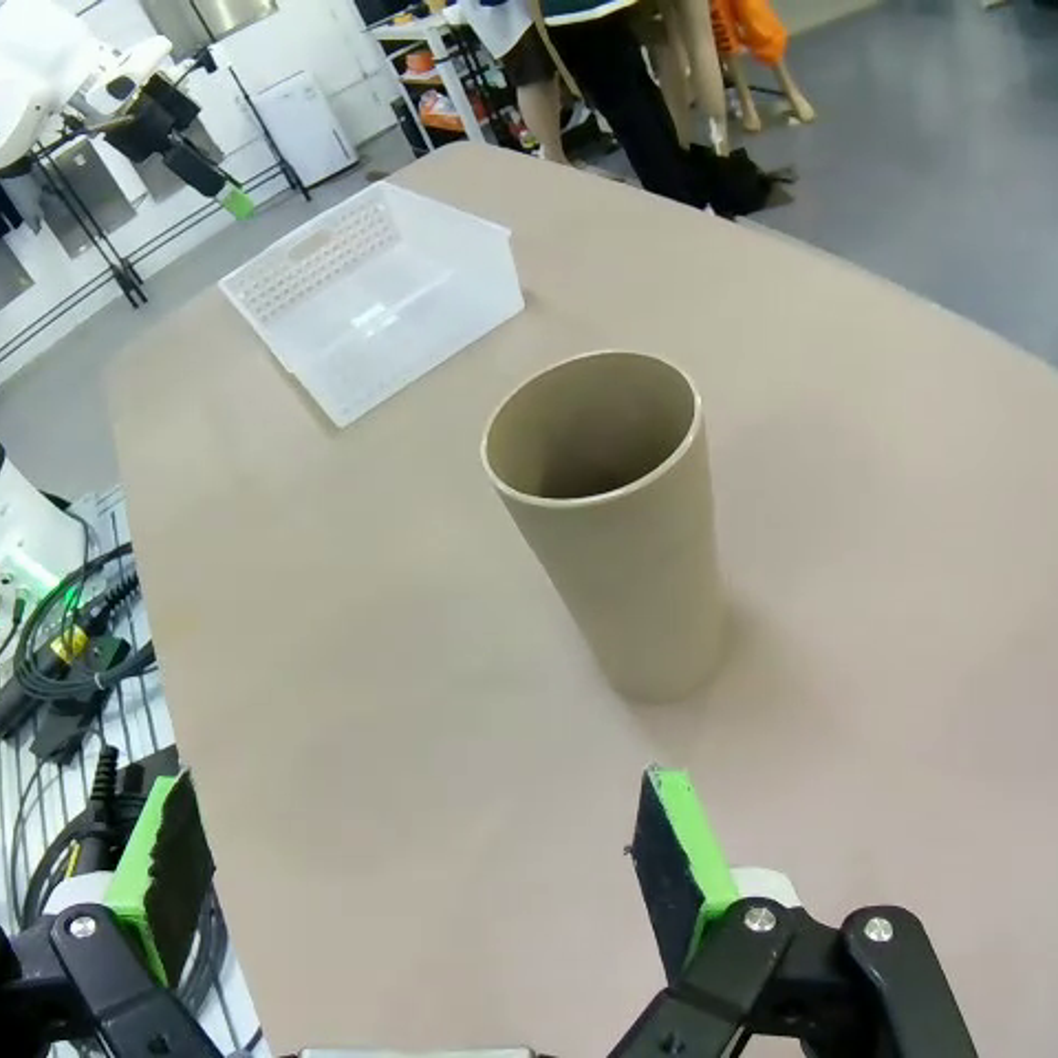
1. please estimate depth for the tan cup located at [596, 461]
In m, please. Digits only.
0.35
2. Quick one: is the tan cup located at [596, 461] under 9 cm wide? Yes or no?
Yes.
